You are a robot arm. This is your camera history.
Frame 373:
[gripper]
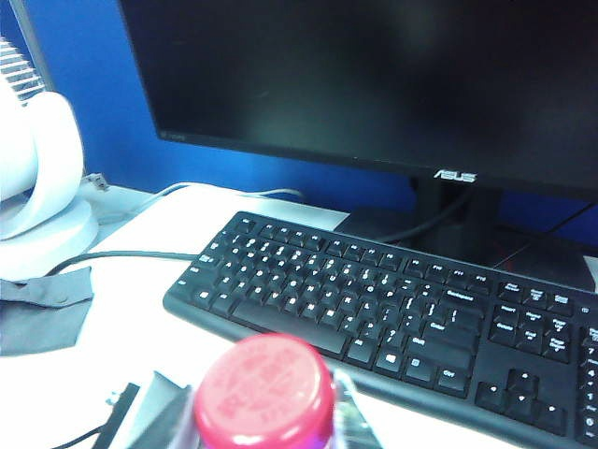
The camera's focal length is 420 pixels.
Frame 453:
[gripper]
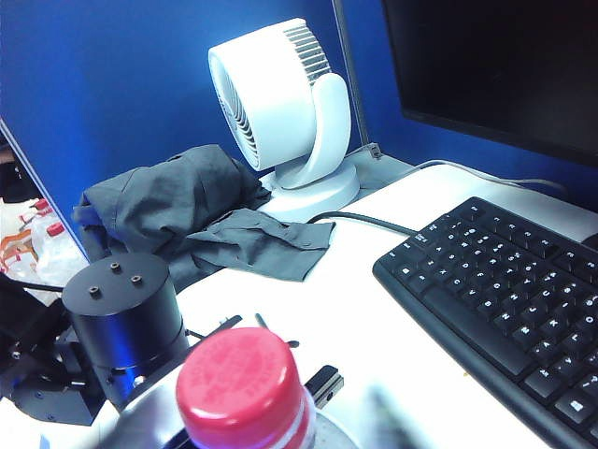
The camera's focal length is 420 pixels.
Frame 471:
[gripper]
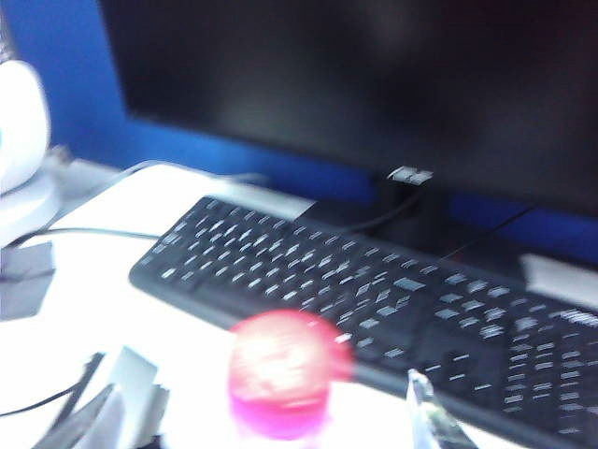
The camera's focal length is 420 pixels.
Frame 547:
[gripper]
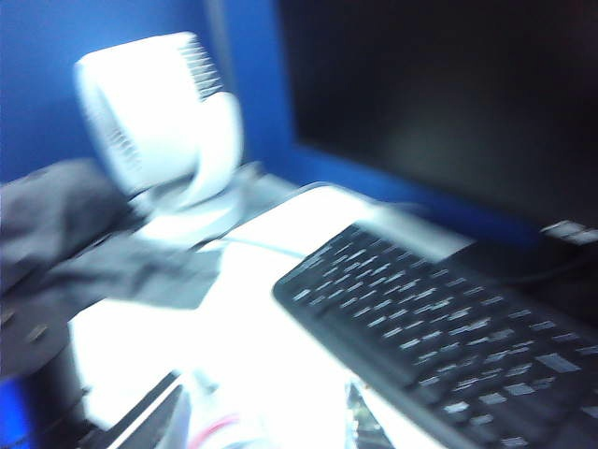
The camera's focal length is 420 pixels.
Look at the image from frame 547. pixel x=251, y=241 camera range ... 582 mm.
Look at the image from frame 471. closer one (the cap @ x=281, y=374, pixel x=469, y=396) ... The cap @ x=281, y=374.
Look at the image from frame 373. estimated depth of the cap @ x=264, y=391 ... 91 mm.
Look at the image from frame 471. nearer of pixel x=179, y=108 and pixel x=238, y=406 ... Pixel x=238, y=406.
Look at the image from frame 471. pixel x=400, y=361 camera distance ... 352 mm.
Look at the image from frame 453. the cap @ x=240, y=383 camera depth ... 109 mm.
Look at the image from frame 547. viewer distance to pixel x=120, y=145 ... 610 mm.
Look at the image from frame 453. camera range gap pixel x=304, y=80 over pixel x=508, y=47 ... 270 mm.
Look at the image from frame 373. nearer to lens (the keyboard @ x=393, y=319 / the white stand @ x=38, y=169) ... The keyboard.
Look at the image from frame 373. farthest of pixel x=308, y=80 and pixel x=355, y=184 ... Pixel x=355, y=184.
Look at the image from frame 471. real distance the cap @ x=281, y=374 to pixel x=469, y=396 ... 276 mm.
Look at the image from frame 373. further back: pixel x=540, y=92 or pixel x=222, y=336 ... Pixel x=222, y=336.
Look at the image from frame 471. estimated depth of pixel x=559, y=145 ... 309 mm.
